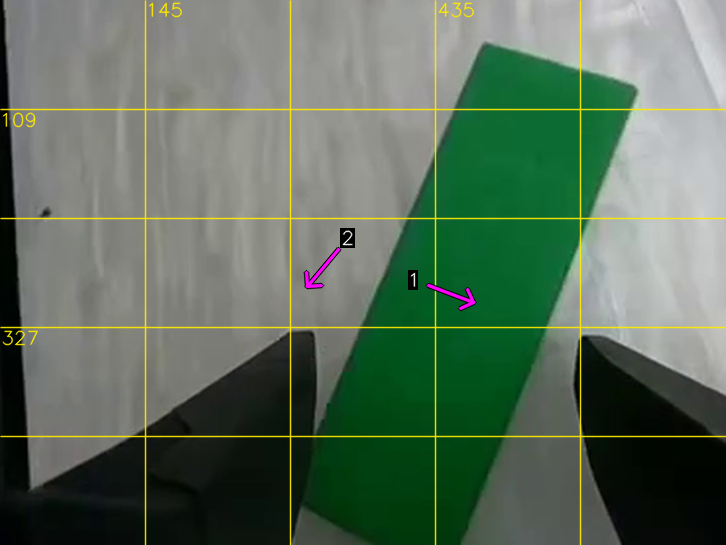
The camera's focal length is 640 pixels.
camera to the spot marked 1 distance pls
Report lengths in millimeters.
110
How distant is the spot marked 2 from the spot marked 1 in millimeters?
38
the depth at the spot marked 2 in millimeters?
133
